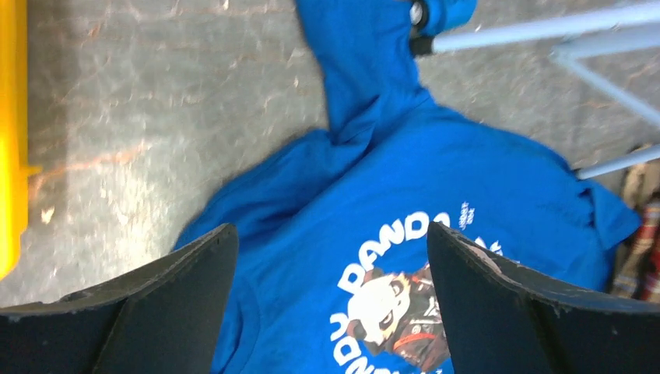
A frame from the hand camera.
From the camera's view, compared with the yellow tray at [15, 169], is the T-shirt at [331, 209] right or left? Right.
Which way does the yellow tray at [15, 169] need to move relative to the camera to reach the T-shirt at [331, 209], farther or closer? Farther.
